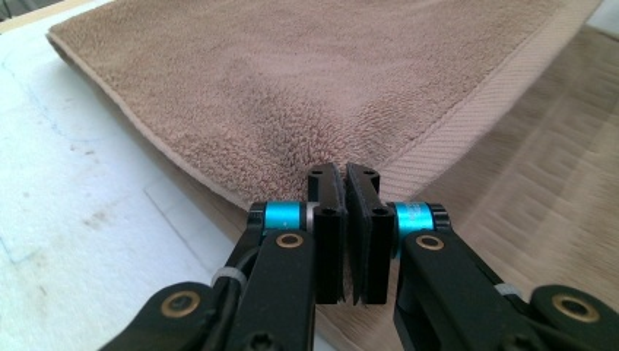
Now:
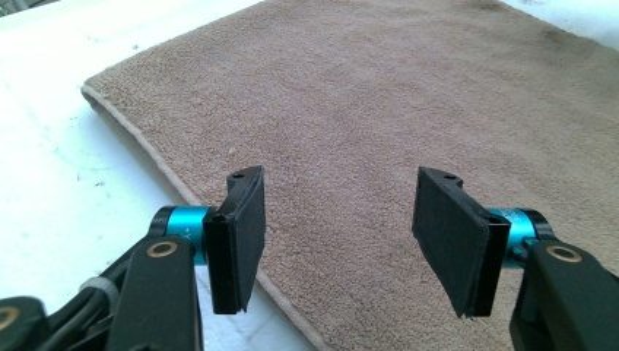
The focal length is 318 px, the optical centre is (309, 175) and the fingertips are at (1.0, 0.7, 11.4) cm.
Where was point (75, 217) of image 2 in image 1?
[68, 179]
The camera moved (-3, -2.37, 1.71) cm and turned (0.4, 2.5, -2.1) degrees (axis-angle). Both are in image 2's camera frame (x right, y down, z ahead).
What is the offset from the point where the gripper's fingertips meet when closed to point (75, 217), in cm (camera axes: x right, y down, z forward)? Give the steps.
In image 1: (68, 179)
Lens distortion: small
Corrected for the turn = (68, 179) rotated by (-0.4, -2.5, 2.1) degrees = (45, 172)
Parallax in y = 172 - 217 = -45 px
Pixels from centre = 172 - 175 = -3 px
Depth = (focal length * move down - pixels from centre * move ahead) / parallax = (318 * (-2.37) - (-3) * 1.71) / (-45) = (-753.66 - (-5.13)) / (-45) = -748.53 / (-45) = 16.6 cm
Right of the camera: about -12.4 cm
Down from the camera: about 2.2 cm
Offset = (right, down, depth) - fingertips = (-12.4, 2.2, 16.6) - (1.0, 0.7, 11.4) = (-13.4, 1.5, 5.2) cm
If I closed now, would that point be between the fingertips? no
